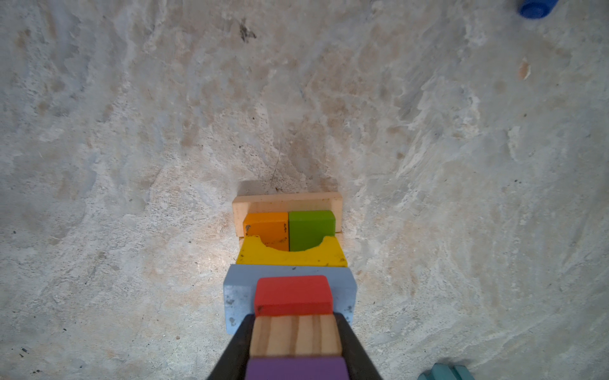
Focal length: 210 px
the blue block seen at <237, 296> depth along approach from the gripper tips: 0.7 centimetres.
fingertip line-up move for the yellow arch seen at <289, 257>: Left 0.1 centimetres and up 1.3 centimetres.
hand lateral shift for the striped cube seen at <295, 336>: Right 0.2 centimetres.
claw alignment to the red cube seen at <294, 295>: Right 0.1 centimetres and up 2.2 centimetres.
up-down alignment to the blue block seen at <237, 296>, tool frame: Up 1.0 centimetres.
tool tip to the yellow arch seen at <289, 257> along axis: 2.8 centimetres.
